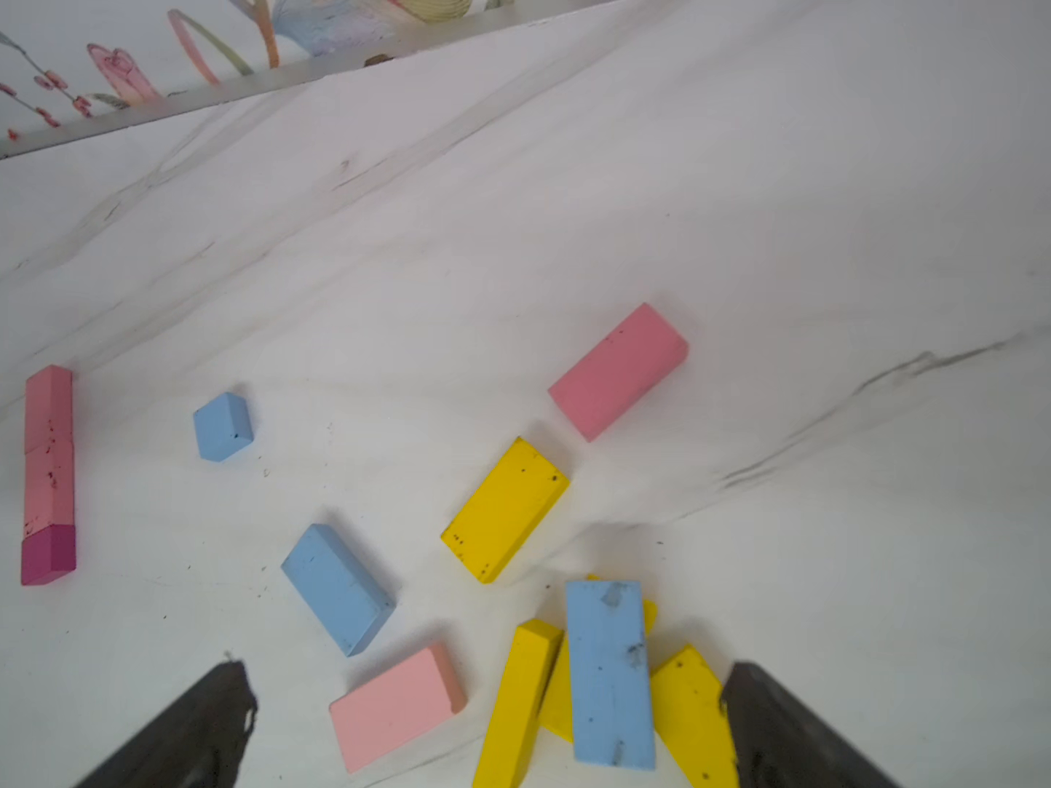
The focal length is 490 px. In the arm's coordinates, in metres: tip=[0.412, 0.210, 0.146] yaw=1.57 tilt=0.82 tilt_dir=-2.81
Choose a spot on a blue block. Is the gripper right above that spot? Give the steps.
Blue block: pixel (608, 674)
Going straight down, the gripper lands at: (573, 639)
Gap right in the image: about 0.012 m
Gap up in the image: about -0.011 m
Image right, in the arm's axes = (cos(yaw), sin(yaw)) = (cos(1.57), sin(1.57)) = (0.001, 1.000)
Image up, in the arm's axes = (-sin(yaw), cos(yaw)) = (-1.000, 0.001)
Move = gap right * image right + gap up * image up = 0.012 * (0.001, 1.000) + (-0.011) * (-1.000, 0.001) = (0.011, 0.012) m
New position = tip + move = (0.412, 0.210) + (0.011, 0.012) = (0.423, 0.222) m
Distance to move = sqrt(0.011^2 + 0.012^2) = 0.016 m
Lined up (within 0.02 m)? 0.016 < 0.02, so yes
